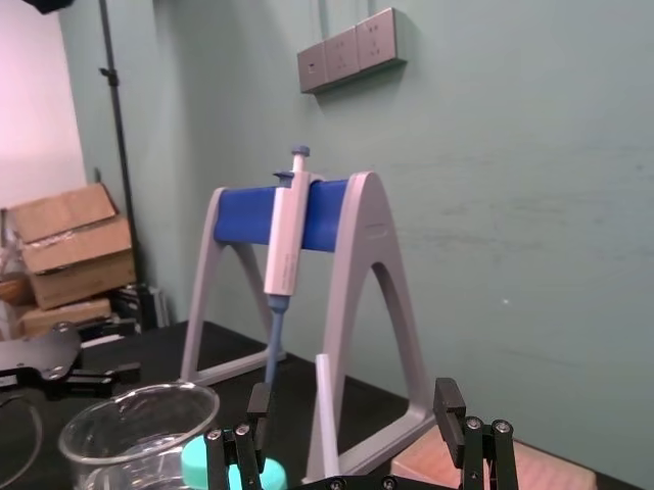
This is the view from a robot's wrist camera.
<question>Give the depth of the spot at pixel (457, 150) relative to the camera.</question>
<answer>The spot at pixel (457, 150) sits about 69.5 cm away.</answer>
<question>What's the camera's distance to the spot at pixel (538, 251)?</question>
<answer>About 62.5 cm from the camera.</answer>
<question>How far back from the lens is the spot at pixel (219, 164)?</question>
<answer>The depth is 126.1 cm.</answer>
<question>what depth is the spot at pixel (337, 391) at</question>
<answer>Roughly 33.6 cm from the viewpoint.</answer>
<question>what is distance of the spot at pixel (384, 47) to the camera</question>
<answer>About 72.1 cm.</answer>
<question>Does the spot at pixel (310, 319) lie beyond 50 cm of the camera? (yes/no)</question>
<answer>yes</answer>
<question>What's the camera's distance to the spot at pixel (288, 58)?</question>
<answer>96.2 cm or so.</answer>
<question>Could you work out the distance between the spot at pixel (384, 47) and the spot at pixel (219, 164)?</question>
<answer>Close to 70.7 cm.</answer>
